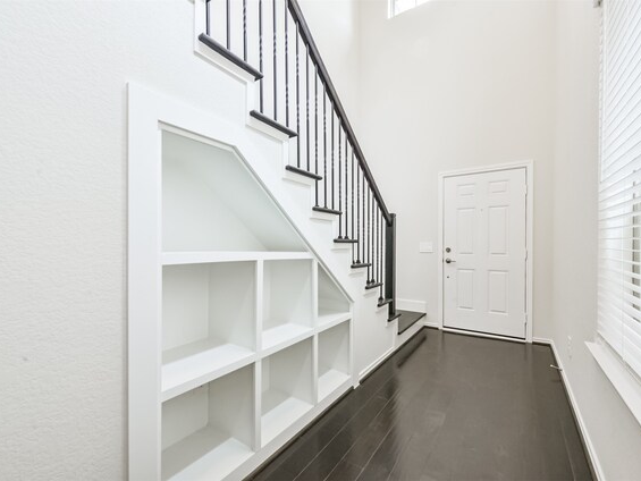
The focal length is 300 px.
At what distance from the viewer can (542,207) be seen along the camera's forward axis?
310cm

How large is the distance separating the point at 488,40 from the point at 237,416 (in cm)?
440

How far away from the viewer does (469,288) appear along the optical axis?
11.4 feet

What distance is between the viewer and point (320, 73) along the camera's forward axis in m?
1.93

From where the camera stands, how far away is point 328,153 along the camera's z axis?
364 centimetres

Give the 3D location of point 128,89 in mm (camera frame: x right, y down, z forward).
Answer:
(-614, -487, 978)

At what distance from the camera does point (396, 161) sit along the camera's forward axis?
4006 mm

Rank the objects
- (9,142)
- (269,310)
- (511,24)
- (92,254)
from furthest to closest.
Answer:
1. (511,24)
2. (269,310)
3. (92,254)
4. (9,142)

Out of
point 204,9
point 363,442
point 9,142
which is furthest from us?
point 363,442

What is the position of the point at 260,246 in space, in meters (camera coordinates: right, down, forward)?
(-0.39, 0.04, 1.98)

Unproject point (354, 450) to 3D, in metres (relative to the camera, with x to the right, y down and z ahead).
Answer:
(0.18, 1.09, 1.55)

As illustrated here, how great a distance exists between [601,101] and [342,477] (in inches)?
86.9

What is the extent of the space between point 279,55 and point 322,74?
1.37m

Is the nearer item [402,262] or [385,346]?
[385,346]

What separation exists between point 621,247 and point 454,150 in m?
2.64

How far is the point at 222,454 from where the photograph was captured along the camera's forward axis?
4.58ft

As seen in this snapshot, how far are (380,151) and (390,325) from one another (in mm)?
2429

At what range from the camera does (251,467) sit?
1399mm

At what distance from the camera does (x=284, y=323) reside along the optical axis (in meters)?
1.91

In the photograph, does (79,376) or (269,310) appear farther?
(269,310)

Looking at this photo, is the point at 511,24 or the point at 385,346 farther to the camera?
the point at 511,24

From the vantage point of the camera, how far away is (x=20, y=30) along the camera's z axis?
79 centimetres

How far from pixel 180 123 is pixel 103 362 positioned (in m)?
0.84
